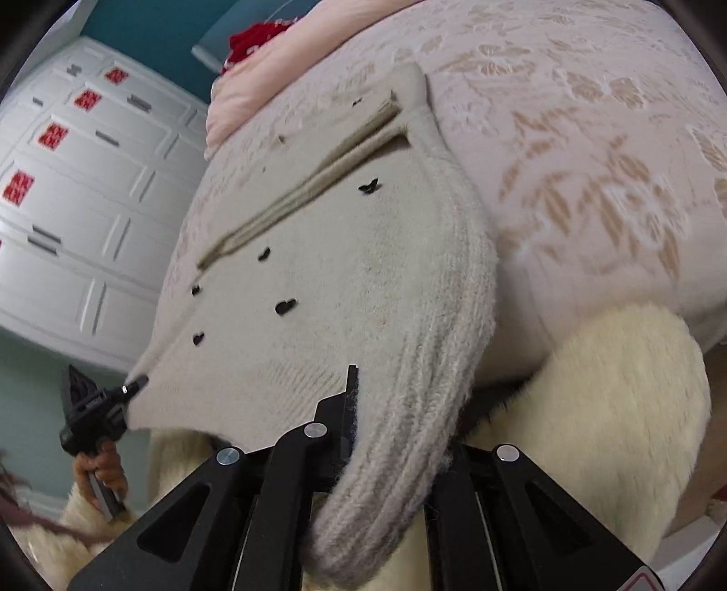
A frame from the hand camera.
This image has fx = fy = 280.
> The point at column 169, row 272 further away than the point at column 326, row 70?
yes
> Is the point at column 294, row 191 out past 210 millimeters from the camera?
yes
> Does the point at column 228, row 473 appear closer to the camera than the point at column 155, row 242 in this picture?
yes
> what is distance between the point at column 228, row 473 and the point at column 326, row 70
905 millimeters
